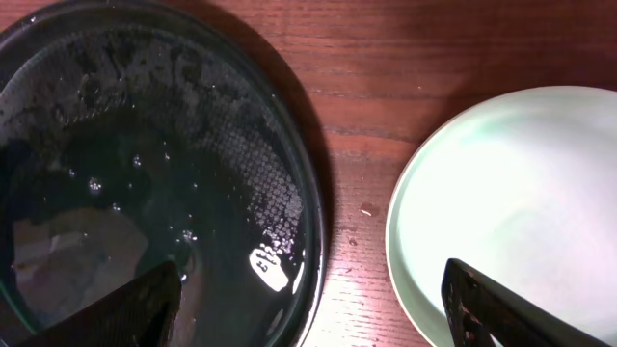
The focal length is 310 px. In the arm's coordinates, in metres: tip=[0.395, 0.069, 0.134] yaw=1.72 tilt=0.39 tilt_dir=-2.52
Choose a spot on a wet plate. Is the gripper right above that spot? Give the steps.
Wet plate: at (504, 202)
Going straight down, the gripper lands at: (342, 203)
Error right in the picture ≈ 0.110 m
Error up in the picture ≈ 0.005 m
Picture right, in the arm's axes = (cos(yaw), sin(yaw)) = (cos(1.72), sin(1.72)) = (-0.149, 0.989)
Picture up, in the arm's axes = (-sin(yaw), cos(yaw)) = (-0.989, -0.149)
Move = error right × picture right + error up × picture up = 0.110 × (-0.149, 0.989) + 0.005 × (-0.989, -0.149) = (-0.021, 0.108) m
Goal = tip + move = (0.395, 0.069) + (-0.021, 0.108) = (0.374, 0.177) m
Length of the move = √((-0.021)² + 0.108²) = 0.110 m
Lined up (within 0.02 m)? 0.110 ≥ 0.02, so no
